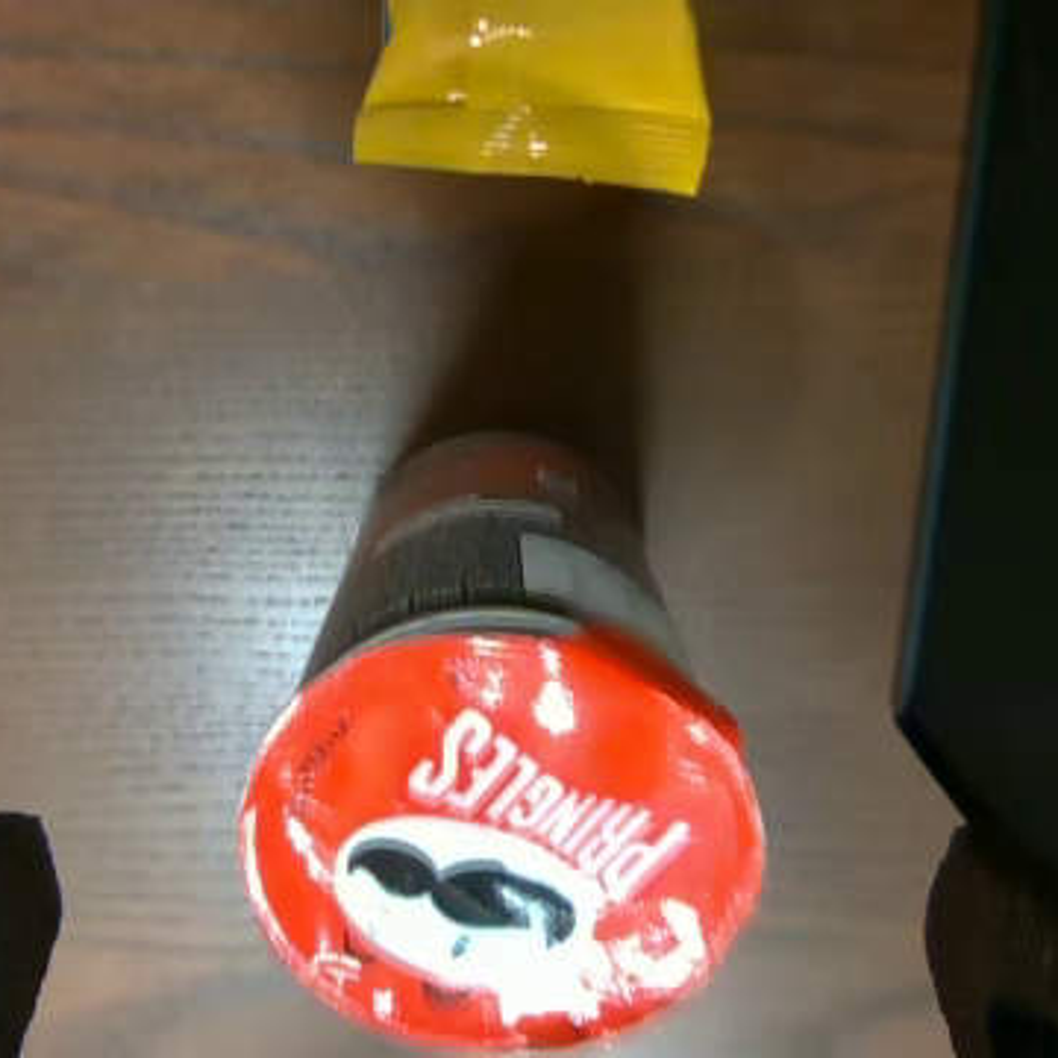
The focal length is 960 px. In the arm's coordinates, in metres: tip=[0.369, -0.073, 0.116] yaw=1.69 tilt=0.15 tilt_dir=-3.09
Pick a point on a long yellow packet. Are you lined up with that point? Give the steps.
Long yellow packet: pixel (527, 86)
Spot straight below the gripper: (477, 738)
Gap right in the picture ≈ 0.009 m
Gap up in the picture ≈ 0.086 m
Picture right, in the arm's axes = (cos(yaw), sin(yaw)) = (cos(1.69), sin(1.69)) = (-0.119, 0.993)
Picture up, in the arm's axes = (-sin(yaw), cos(yaw)) = (-0.993, -0.119)
Move = gap right × picture right + gap up × picture up = 0.009 × (-0.119, 0.993) + 0.086 × (-0.993, -0.119) = (-0.086, -0.001) m
New position = tip + move = (0.369, -0.073) + (-0.086, -0.001) = (0.283, -0.074) m
Length of the move = √((-0.086)² + (-0.001)²) = 0.086 m
Lined up (within 0.02 m)? 0.086 ≥ 0.02, so no
